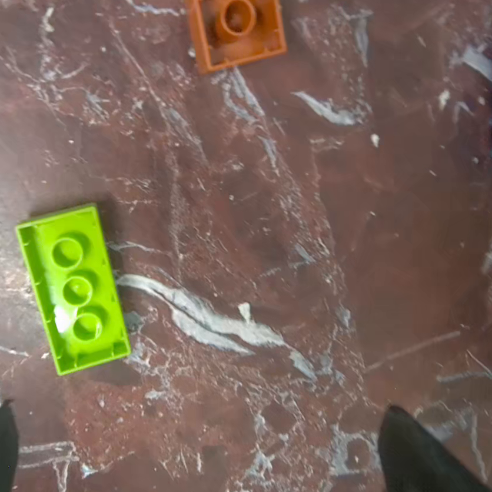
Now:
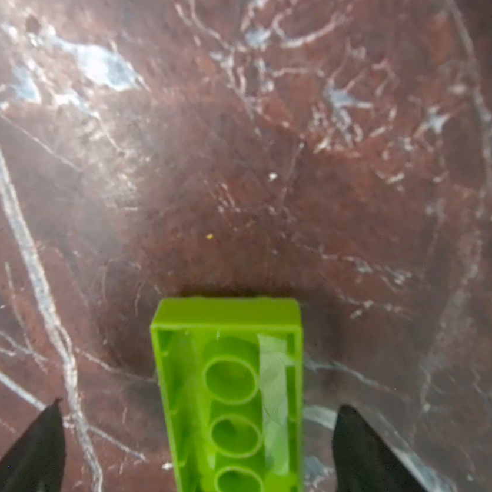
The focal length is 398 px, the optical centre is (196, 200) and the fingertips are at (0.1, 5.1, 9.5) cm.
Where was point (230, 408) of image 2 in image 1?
[70, 273]
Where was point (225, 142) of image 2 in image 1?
[42, 127]
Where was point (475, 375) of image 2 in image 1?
[196, 229]
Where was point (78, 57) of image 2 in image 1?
out of view
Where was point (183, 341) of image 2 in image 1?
[36, 236]
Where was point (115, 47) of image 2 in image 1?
out of view
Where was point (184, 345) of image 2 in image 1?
[37, 239]
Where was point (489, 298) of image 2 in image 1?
[188, 185]
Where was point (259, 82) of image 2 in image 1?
[54, 95]
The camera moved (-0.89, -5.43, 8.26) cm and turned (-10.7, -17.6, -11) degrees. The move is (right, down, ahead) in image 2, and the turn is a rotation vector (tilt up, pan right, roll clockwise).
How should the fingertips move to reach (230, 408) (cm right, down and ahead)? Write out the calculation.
Same point in image 1: (70, 273)
Lens distortion: small
Corrected for the turn = (70, 273) rotated by (10.7, 17.6, 11) degrees = (193, 184)
Disparity in y = 184 − 408 = -224 px
Pixels from centre = 184 − 200 = -16 px
Depth = (focal length × move down − pixels from centre × move ahead) / disparity = (398 × (-5.43) − (-16) × 8.26) / (-224) = (-2161.14 − (-132.16)) / (-224) = -2028.98 / (-224) = 9.1 cm
Right of the camera ≈ 0.8 cm
Down from the camera ≈ 4.4 cm
From the fingertips = (right, down, depth) − fingertips = (0.8, 4.4, 9.1) − (0.1, 5.1, 9.5) = (0.7, -0.7, -0.4) cm
Between the fingers? yes
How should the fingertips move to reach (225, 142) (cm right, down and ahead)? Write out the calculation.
Same point in image 1: (42, 127)
Lens distortion: small
Corrected for the turn = (42, 127) rotated by (10.7, 17.6, 11) degrees = (190, 37)
Disparity in y = 37 − 142 = -105 px
Pixels from centre = 37 − 200 = -163 px
Depth = (focal length × move down − pixels from centre × move ahead) / disparity = (398 × (-5.43) − (-163) × 8.26) / (-105) = (-2161.14 − (-1346.38)) / (-105) = -814.76 / (-105) = 7.8 cm
Right of the camera = (x − centre x) × depth / focal length = (225 − 196) × 7.8 / 398 = 0.6 cm
Down from the camera = (y − centre y) × depth / focal length = (142 − 200) × 7.8 / 398 = -1.1 cm
From the fingertips = (right, down, depth) − fingertips = (0.6, -1.1, 7.8) − (0.1, 5.1, 9.5) = (0.5, -6.2, -1.7) cm
Between the fingers? no
